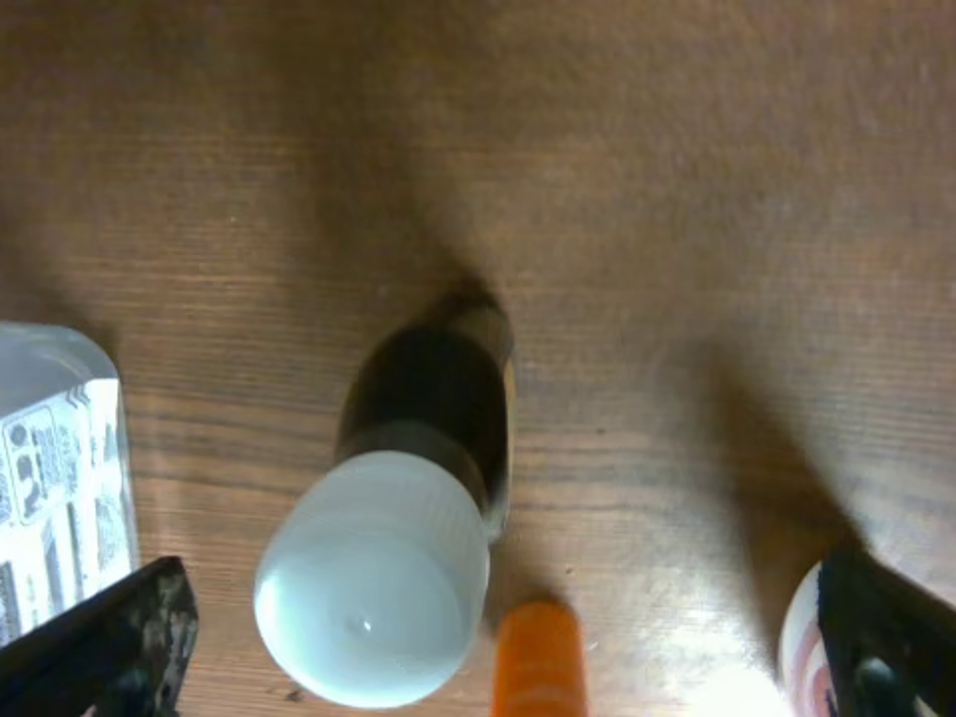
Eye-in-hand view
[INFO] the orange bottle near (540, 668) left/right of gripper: right
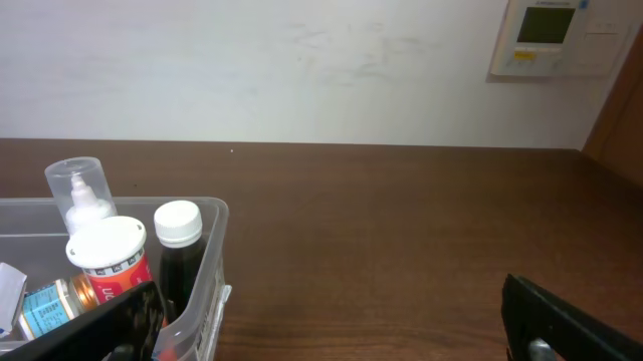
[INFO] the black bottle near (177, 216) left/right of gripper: left
